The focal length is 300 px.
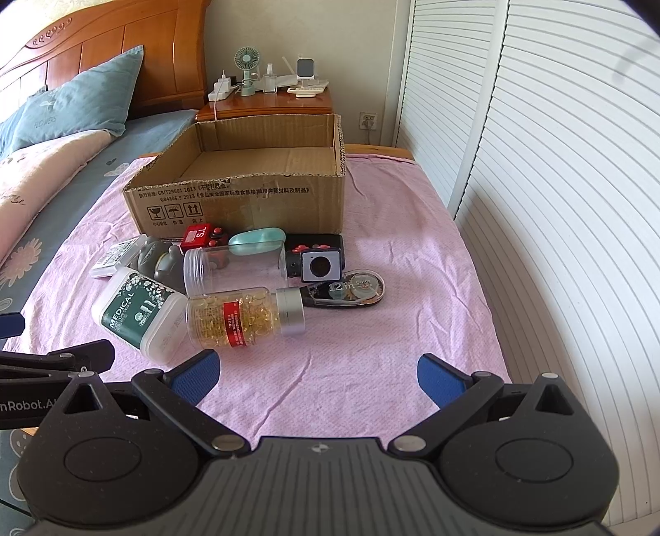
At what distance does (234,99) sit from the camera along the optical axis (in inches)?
38.47

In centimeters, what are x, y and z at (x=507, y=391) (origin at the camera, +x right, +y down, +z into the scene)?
(5.7, 3.3, 7.7)

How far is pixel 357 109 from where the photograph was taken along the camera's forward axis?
1259 millimetres

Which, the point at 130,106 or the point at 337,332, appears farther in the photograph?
the point at 130,106

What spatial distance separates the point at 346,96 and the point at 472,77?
0.76m

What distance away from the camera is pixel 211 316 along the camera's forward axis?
221 mm

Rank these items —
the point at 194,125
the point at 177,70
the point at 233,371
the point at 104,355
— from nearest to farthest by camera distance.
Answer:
the point at 104,355, the point at 233,371, the point at 194,125, the point at 177,70

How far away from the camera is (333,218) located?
0.32 metres

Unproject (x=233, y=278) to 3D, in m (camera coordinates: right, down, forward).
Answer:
(-0.086, -0.005, 0.302)

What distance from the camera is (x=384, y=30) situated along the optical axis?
965 mm

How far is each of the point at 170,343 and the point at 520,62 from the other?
0.67 m

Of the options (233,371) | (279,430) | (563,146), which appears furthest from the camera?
(563,146)

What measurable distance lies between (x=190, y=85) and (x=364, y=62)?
0.74m

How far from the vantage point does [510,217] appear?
1.592 ft

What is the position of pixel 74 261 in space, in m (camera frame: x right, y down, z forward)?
(-0.336, -0.031, 0.321)

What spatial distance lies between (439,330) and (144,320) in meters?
0.25

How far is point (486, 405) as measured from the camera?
70mm

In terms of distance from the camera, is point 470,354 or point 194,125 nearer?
point 470,354

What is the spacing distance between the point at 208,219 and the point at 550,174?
1.632 feet

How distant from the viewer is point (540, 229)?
0.40 m

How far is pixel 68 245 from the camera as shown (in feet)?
1.12

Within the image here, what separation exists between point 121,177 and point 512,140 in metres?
0.74

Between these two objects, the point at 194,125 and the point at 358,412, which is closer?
the point at 358,412
